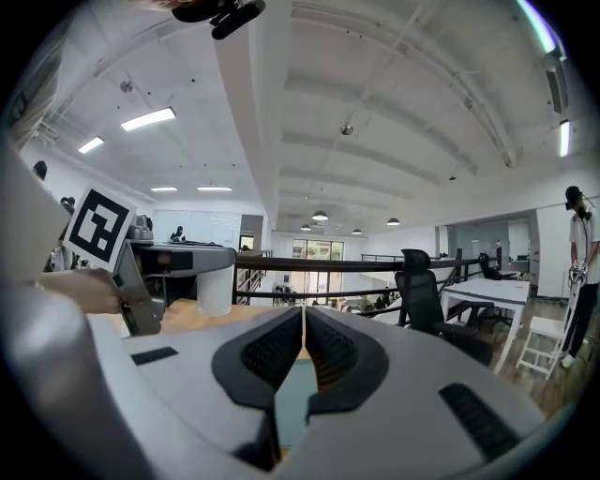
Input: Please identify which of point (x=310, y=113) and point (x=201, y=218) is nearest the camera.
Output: Point (x=310, y=113).
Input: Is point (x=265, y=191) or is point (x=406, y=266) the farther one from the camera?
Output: Point (x=265, y=191).
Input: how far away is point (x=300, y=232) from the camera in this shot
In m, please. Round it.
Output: 7.7 m.
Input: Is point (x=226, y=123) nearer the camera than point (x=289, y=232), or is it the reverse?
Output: Point (x=226, y=123).
